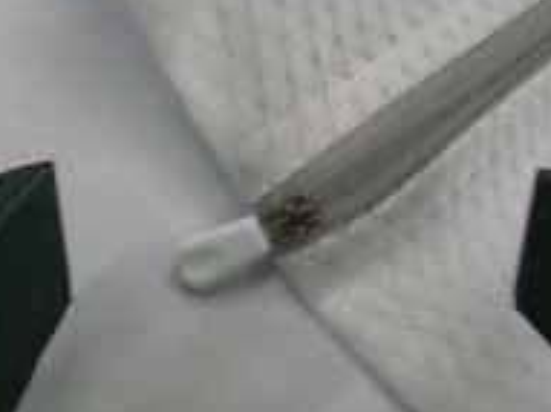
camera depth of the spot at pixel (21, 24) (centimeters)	14.3
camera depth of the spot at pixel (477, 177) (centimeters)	14.4
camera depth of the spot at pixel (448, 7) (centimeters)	15.9
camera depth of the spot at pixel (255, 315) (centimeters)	12.6
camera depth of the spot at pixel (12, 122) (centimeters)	13.3
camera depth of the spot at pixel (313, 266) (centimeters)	13.0
